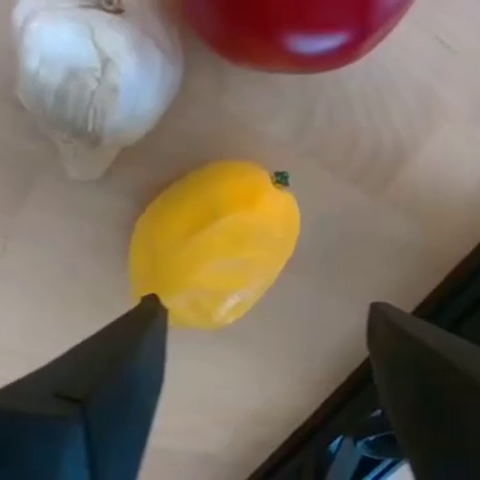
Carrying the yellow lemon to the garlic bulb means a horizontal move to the left in the frame.
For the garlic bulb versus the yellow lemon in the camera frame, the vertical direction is up.
